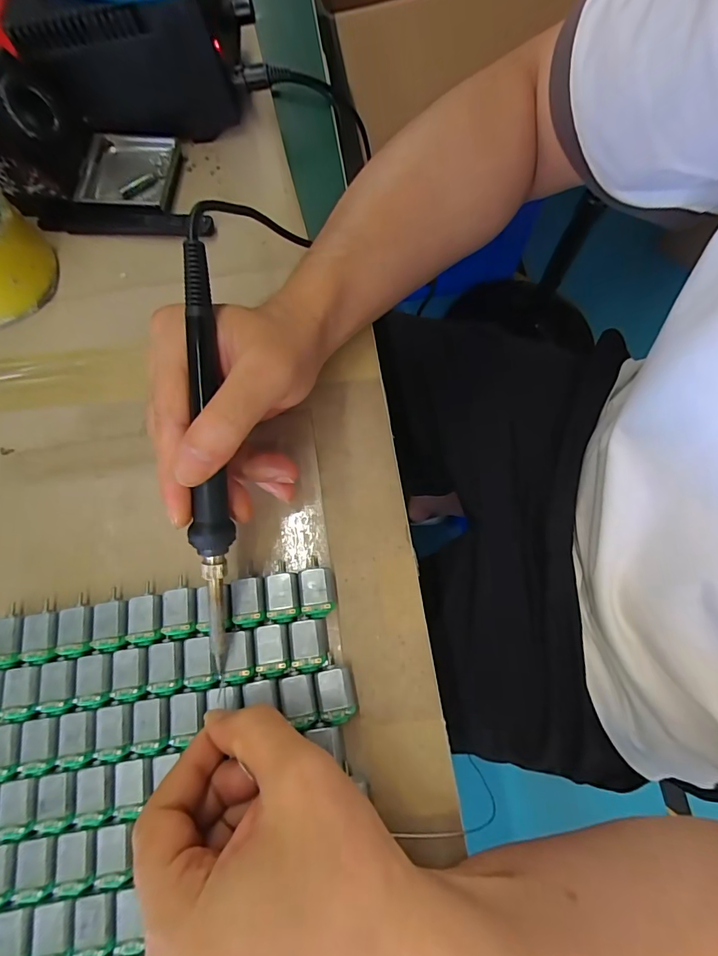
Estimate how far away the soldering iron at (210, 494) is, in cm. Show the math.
Edge pixels: (205, 253), (213, 658)
Real size parallel to the image plane ≈ 19.8 cm
Size in pixels = √((213 - 205)² + (658 - 253)²) = 405 px
Focal length ≈ 430 px
Distance = focal length · real size / size in pixels = 430 · 19.8 / 405 = 21.0 cm
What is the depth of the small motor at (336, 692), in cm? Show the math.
Edge pixels: (336, 666), (336, 725)
Real size parallel to the image plane ≈ 3.2 cm
Size in pixels = 725 - 666 = 59 px
Distance = focal length · real size / size in pixels = 430 · 3.2 / 59 = 23.3 cm
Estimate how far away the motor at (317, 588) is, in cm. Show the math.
Edge pixels: (317, 566), (317, 618)
Real size parallel to the image plane ≈ 3.0 cm
Size in pixels = 618 - 566 = 52 px
Distance = focal length · real size / size in pixels = 430 · 3.0 / 52 = 24.8 cm
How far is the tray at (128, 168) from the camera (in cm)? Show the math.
Edge pixels: (81, 173), (181, 173)
Real size parallel to the image plane ≈ 7.8 cm
Size in pixels = 181 - 81 = 100 px
Distance = focal length · real size / size in pixels = 430 · 7.8 / 100 = 33.5 cm
